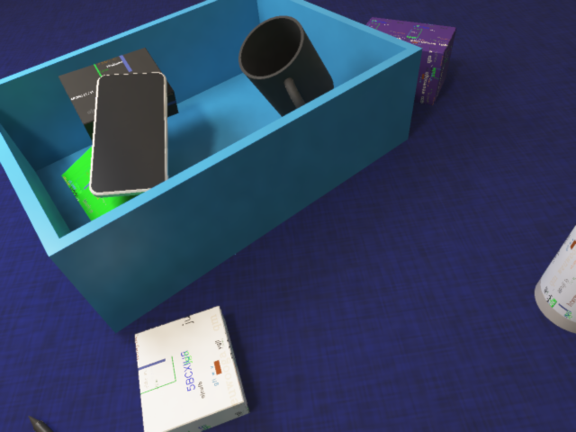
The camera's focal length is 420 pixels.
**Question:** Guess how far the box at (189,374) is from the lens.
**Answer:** Approx. 12.8 inches

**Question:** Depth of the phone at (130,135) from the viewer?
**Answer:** Approx. 16.5 inches

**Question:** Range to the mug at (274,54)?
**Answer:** Approx. 19.3 inches

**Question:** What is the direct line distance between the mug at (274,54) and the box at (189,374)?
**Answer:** Approx. 14.1 inches

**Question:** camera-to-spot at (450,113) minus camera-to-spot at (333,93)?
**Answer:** Approx. 6.2 inches

